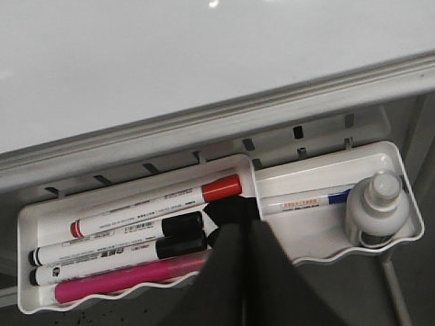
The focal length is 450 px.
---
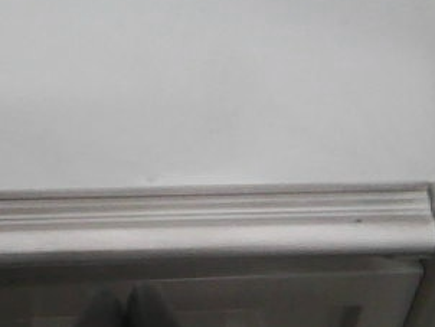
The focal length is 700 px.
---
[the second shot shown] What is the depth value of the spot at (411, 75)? ~203 mm.
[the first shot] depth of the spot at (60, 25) ~199 mm.
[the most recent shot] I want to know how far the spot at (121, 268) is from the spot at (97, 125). ~40 mm.
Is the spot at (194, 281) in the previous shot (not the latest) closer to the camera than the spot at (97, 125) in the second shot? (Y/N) Y.
